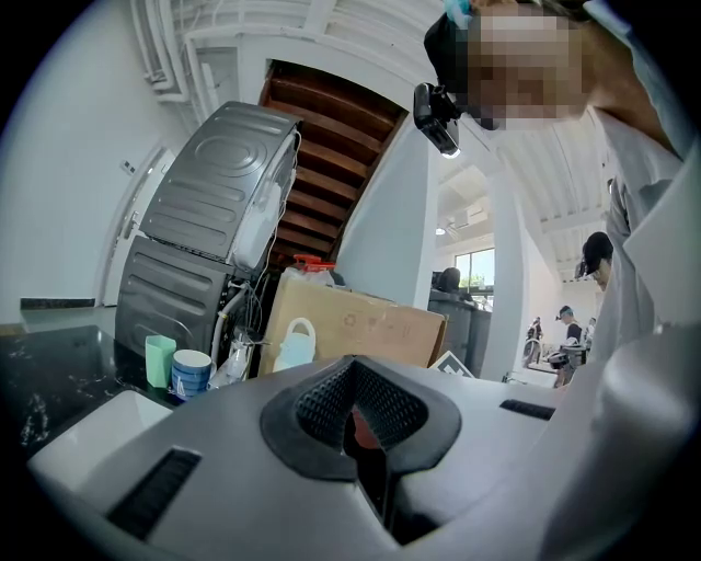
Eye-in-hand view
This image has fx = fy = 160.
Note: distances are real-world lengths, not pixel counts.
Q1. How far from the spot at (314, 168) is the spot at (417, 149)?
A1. 103.9 cm

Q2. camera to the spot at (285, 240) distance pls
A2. 211.3 cm

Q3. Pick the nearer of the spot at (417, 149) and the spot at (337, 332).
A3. the spot at (337, 332)

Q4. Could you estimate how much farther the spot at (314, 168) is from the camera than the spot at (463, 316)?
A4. 51.8 cm

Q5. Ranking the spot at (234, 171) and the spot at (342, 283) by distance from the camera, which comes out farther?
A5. the spot at (342, 283)

